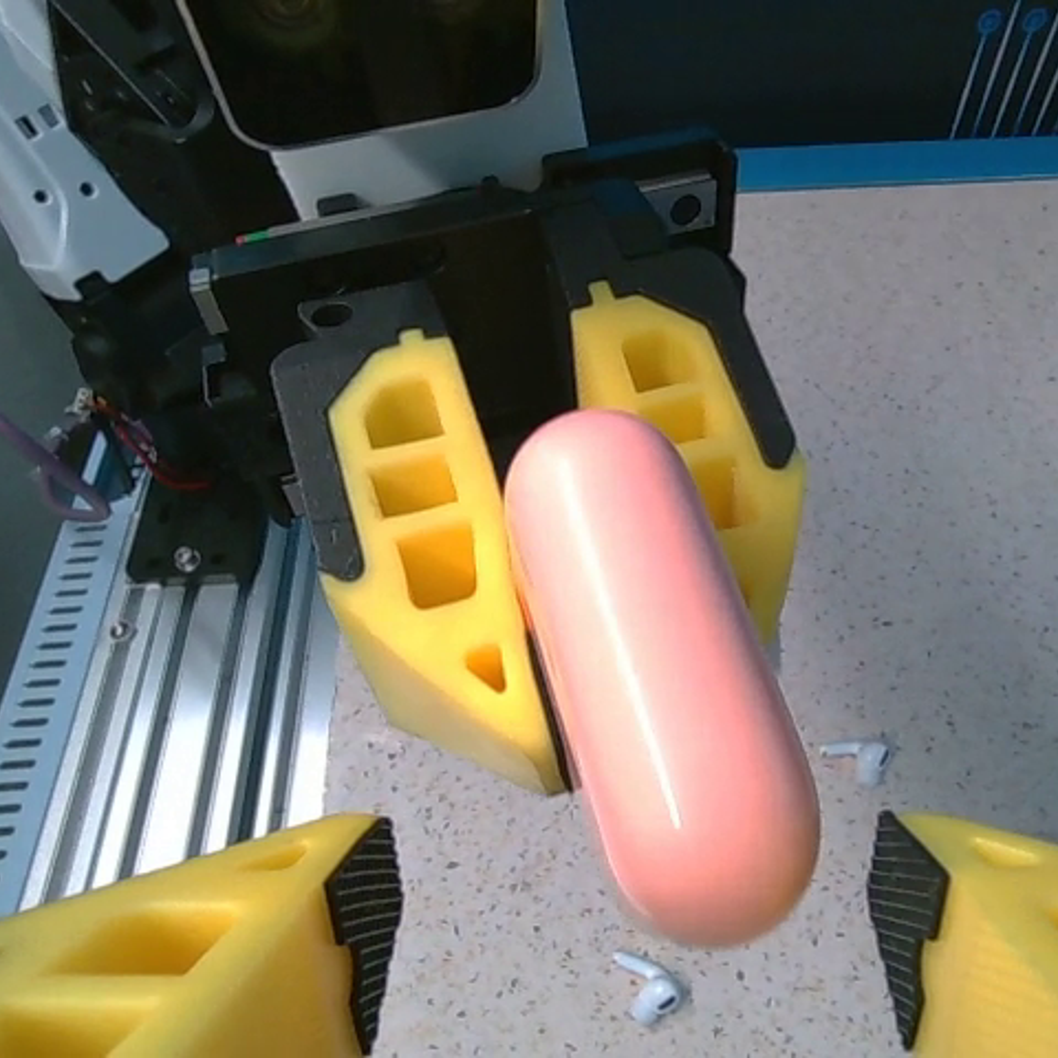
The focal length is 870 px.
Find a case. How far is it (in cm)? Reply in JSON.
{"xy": [662, 684], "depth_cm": 8.5}
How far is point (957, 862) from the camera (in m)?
0.075
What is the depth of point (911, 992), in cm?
8.3
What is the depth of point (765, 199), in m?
0.684
